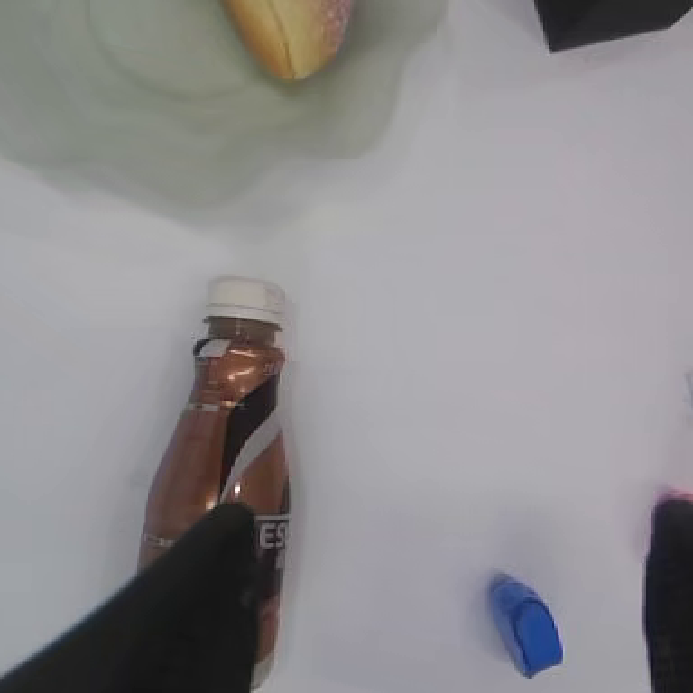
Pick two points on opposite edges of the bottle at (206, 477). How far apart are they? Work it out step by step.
True size ~ 5.1 cm
Edge pixels: (158, 472), (287, 487)
Apparent size = sqrt((287 - 158)**2 + (487 - 472)**2) = 130 px
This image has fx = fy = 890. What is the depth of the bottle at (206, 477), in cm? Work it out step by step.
Depth = focal length * true size / apparent size = 890 * 5.1 / 130 = 34.9 cm
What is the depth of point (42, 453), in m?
0.383
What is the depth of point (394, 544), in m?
0.410
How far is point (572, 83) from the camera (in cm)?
45.4
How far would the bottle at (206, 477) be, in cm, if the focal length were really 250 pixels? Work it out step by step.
Depth = focal length * true size / apparent size = 250 * 5.1 / 130 = 9.8 cm
